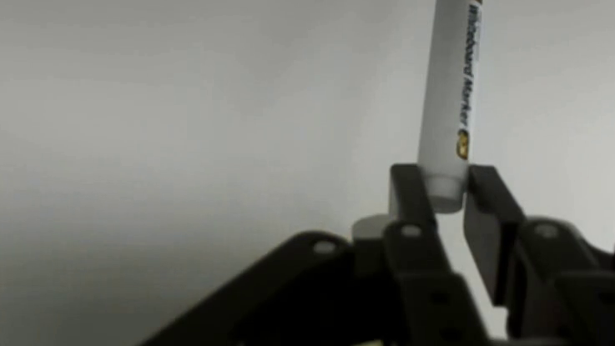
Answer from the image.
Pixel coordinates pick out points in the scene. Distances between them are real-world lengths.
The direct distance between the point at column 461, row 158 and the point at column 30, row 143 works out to 183 mm.
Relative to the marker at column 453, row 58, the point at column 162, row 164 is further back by 102 mm.
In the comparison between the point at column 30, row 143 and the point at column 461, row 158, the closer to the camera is the point at column 461, row 158.
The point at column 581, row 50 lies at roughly 316 mm from the camera.
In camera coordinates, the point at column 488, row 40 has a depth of 303 mm.
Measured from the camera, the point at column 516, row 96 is 310 mm away.
